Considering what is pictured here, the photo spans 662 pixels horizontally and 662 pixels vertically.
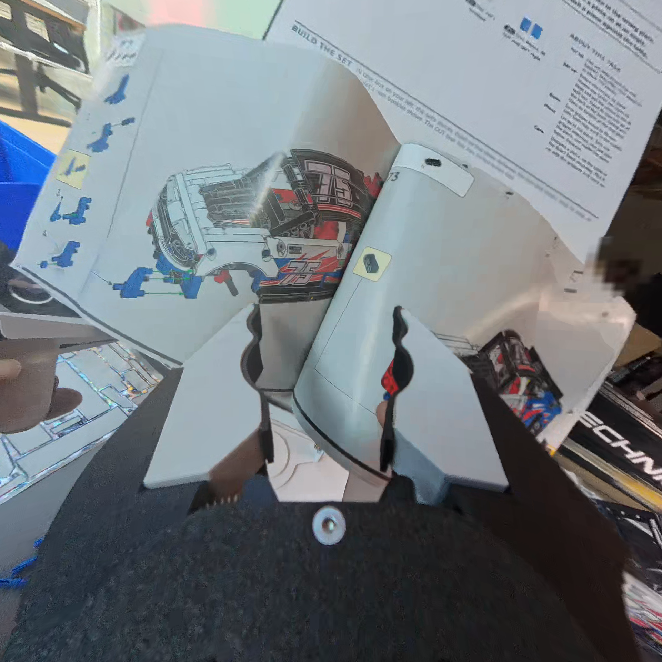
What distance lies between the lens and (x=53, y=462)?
0.25 meters

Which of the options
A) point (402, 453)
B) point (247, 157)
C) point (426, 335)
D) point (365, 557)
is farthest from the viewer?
point (247, 157)

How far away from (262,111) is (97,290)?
15.5 cm

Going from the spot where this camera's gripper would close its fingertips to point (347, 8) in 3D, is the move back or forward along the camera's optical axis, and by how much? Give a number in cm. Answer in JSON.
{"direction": "forward", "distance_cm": 3.2}

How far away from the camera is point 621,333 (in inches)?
8.28

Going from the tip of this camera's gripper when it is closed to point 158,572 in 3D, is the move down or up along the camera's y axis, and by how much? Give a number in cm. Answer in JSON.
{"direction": "down", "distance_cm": 5.2}

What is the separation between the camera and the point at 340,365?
18.6 centimetres

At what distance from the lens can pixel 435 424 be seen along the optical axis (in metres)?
0.07

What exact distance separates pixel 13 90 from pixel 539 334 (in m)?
3.79

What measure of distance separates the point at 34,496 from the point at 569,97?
534 mm

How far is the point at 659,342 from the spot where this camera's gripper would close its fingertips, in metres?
1.91

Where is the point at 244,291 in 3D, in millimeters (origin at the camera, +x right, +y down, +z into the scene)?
(-55, -25, 176)

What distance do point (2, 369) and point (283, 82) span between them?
0.22 m

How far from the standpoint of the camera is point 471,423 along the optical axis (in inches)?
2.87

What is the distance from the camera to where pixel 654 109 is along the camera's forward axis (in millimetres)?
222

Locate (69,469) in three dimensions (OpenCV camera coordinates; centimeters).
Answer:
(-24.0, 12.7, 25.5)

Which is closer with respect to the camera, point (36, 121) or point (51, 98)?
point (36, 121)

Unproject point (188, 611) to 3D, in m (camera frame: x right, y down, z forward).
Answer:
(-0.021, 0.041, 0.040)

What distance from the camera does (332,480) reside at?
1.177 feet

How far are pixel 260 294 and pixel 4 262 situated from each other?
387 mm

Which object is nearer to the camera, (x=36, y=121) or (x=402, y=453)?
(x=402, y=453)

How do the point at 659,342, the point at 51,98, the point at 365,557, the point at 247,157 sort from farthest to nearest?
1. the point at 51,98
2. the point at 659,342
3. the point at 247,157
4. the point at 365,557

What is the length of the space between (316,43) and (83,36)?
380.7cm

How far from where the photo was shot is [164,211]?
17.6 centimetres

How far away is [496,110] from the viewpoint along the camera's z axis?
0.20m

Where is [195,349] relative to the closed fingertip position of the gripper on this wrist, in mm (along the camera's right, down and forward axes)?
(-86, 26, 24)

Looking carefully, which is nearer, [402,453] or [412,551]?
[412,551]
